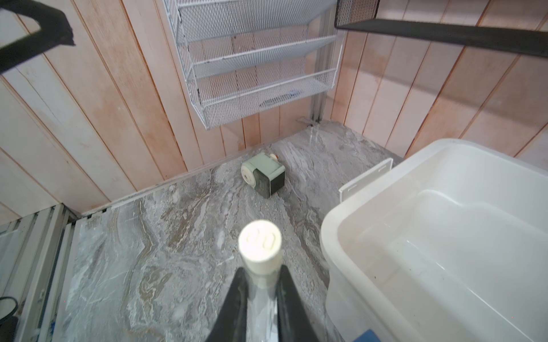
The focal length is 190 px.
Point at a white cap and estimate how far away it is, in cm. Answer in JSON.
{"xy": [259, 239], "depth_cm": 6.4}
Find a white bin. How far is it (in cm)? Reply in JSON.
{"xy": [434, 242], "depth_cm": 28.4}
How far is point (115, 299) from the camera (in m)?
0.289
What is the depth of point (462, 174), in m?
0.233
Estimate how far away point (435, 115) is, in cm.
38.8
